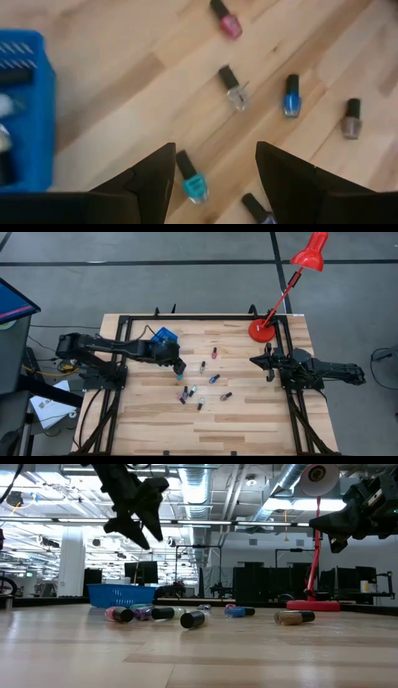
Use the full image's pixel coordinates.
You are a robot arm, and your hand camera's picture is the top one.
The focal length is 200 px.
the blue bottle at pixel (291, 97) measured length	6.2 centimetres
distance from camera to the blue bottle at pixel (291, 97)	27.3 centimetres
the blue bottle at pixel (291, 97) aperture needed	2.0 centimetres
